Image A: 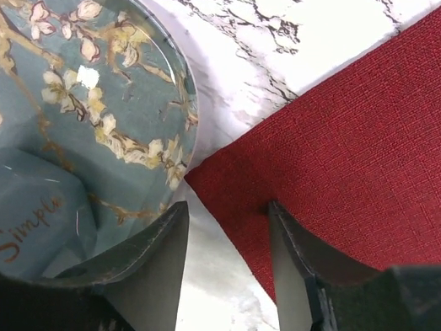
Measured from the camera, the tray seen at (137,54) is 0.129 meters away.
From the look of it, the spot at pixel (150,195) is 0.152 meters from the camera.
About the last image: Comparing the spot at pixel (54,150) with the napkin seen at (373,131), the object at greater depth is the spot at pixel (54,150).
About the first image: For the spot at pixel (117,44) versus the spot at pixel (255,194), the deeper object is the spot at pixel (255,194).
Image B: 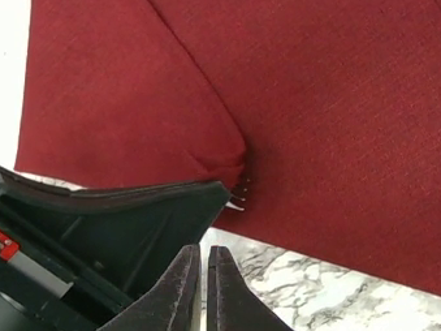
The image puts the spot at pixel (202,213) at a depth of 0.274 meters.
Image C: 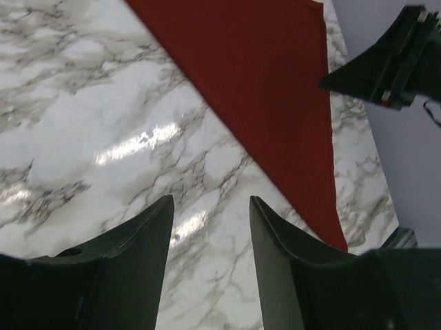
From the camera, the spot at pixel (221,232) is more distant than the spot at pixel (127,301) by 0.294 meters.
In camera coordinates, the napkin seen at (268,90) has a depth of 0.431 meters.
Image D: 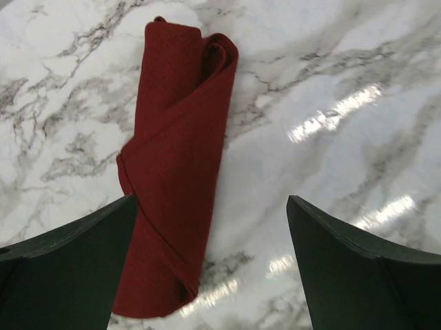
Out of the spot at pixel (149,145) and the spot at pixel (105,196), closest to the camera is the spot at pixel (149,145).
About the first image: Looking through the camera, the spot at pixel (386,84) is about 0.121 meters away.
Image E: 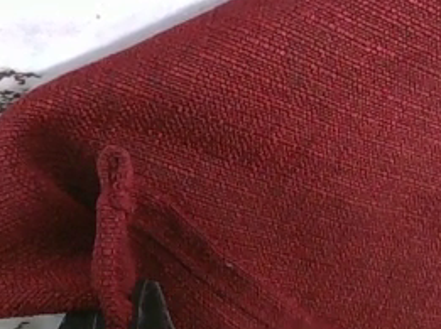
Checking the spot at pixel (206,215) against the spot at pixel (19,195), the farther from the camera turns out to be the spot at pixel (206,215).
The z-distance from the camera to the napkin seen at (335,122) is 0.157 meters.
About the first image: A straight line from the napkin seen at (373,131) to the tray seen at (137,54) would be 0.098 meters long.
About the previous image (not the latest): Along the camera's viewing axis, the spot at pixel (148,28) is 0.193 meters out.
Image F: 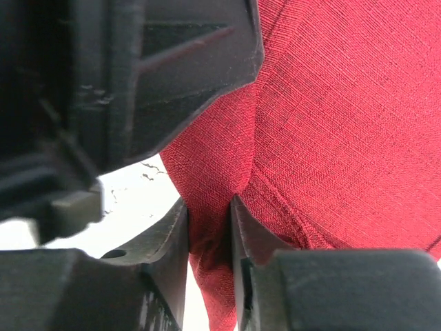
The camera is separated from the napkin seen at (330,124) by 0.138 meters.
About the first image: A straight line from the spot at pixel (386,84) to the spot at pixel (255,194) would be 0.070 meters long.
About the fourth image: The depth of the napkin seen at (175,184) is 0.207 meters.
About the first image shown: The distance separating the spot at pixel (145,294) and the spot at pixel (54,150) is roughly 0.094 meters.
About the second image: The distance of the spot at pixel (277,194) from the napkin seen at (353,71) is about 0.087 meters.
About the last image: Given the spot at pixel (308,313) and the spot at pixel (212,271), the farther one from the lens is the spot at pixel (212,271).
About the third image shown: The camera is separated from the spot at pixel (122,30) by 0.317 meters.
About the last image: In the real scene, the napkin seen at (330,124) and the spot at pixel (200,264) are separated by 0.098 meters, point to point.
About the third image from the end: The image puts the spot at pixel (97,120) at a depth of 0.256 meters.
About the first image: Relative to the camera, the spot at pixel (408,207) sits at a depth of 0.140 meters.
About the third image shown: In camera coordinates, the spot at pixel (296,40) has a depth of 0.474 meters.
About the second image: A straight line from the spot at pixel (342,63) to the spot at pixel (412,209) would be 0.092 meters long.
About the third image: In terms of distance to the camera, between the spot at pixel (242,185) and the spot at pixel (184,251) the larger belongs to the spot at pixel (242,185).
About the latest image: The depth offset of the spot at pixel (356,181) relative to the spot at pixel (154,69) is 0.083 meters.
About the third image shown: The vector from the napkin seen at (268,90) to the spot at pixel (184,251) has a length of 0.275 meters.
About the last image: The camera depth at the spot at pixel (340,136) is 0.140 meters.
